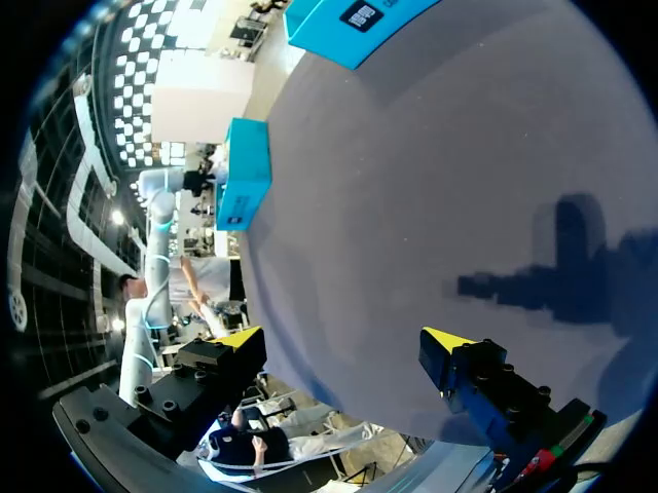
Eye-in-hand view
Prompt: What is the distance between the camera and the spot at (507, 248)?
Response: I'd estimate 16.6 centimeters.

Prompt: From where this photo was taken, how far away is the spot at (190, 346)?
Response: Looks like 6.8 centimeters.

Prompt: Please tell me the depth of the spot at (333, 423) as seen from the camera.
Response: Looks like 195.4 centimeters.

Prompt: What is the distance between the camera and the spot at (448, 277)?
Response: It's roughly 21.9 centimeters from the lens.

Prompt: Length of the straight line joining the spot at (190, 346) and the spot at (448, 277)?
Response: Around 23.7 centimeters, point to point.

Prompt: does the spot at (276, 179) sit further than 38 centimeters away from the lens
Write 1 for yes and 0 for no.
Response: 1

